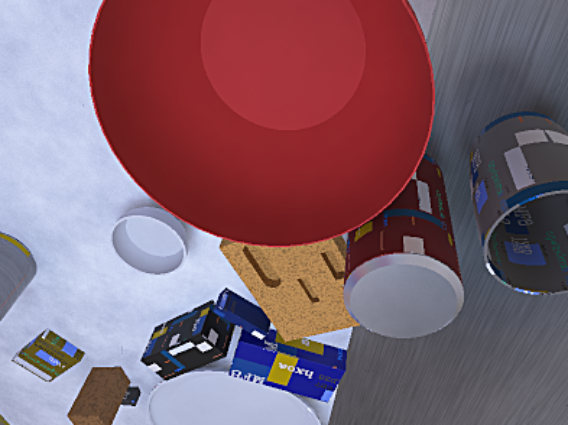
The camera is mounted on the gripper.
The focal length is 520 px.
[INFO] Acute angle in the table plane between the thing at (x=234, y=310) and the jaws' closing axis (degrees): 36 degrees
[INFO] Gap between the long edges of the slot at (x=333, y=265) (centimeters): 1.0 cm
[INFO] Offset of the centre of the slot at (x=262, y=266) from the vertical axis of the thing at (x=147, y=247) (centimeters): 9.5 cm
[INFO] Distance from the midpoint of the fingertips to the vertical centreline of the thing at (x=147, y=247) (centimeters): 20.8 cm
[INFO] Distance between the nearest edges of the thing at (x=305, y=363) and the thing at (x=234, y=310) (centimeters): 0.9 cm
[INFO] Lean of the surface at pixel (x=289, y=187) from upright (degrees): 24 degrees
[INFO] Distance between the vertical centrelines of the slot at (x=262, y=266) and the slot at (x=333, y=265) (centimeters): 5.9 cm
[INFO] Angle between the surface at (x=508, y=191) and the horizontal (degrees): 90 degrees
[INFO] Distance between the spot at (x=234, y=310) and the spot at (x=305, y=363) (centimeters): 8.7 cm
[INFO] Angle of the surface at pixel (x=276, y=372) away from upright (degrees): 90 degrees
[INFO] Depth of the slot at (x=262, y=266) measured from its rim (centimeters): 0.9 cm
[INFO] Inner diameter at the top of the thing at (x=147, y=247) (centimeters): 6.0 cm
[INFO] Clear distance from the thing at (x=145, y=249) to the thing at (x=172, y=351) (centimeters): 5.7 cm
